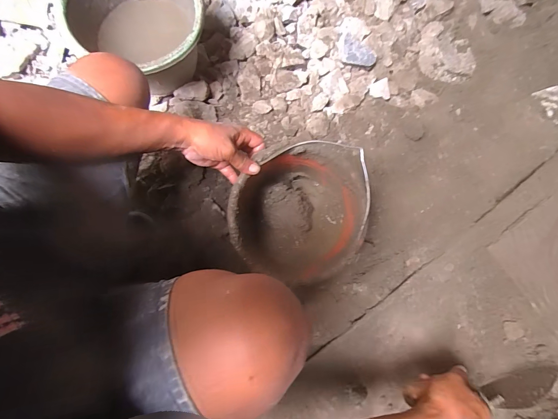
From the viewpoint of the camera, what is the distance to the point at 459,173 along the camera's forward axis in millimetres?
720

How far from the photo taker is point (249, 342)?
0.256 metres

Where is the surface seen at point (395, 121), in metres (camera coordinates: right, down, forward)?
(0.290, -0.218, 0.764)

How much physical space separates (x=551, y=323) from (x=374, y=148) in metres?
0.490

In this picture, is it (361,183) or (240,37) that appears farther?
(240,37)

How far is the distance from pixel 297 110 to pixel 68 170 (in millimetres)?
547

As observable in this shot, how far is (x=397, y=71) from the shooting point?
850mm

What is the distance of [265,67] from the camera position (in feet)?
2.757

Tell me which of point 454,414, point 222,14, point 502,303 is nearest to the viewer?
point 454,414

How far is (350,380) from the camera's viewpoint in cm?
58.6

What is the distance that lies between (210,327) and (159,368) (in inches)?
2.31

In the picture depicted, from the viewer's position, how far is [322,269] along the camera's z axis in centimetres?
54.5

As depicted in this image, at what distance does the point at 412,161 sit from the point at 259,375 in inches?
24.91

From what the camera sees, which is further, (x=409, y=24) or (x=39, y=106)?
(x=409, y=24)

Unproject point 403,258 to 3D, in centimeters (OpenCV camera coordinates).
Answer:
(26.6, 10.4, 65.9)

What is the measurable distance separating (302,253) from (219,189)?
0.269 m

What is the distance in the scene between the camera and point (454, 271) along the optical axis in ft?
2.067

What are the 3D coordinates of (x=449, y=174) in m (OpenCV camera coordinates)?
(0.397, -0.082, 0.718)

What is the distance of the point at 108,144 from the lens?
0.413m

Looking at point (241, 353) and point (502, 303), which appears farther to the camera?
point (502, 303)

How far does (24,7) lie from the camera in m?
0.835

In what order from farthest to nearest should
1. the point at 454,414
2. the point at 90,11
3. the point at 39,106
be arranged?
the point at 90,11, the point at 454,414, the point at 39,106

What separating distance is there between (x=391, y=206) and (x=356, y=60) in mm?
404
